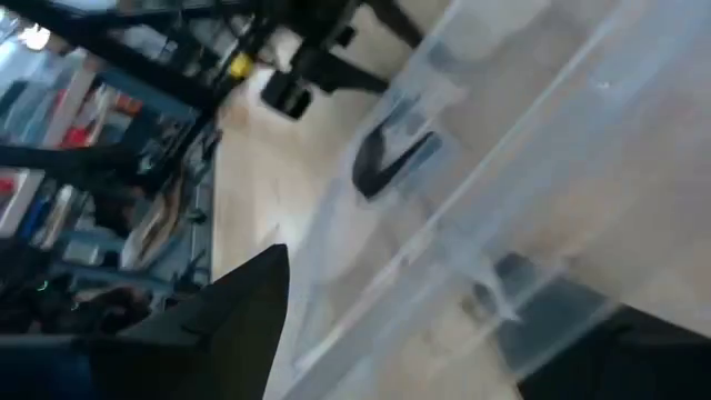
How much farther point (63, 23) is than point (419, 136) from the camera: 0.284 metres.
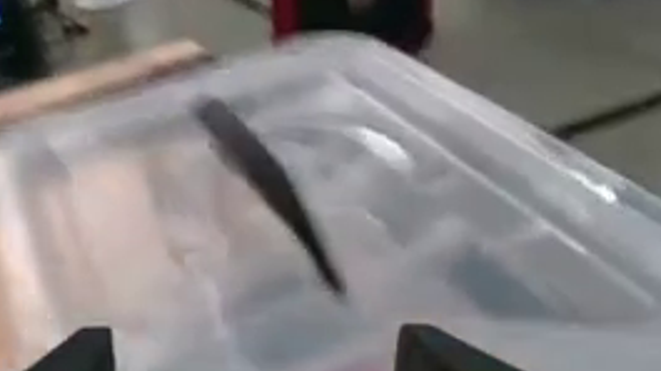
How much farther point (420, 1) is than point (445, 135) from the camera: 2.475 metres.
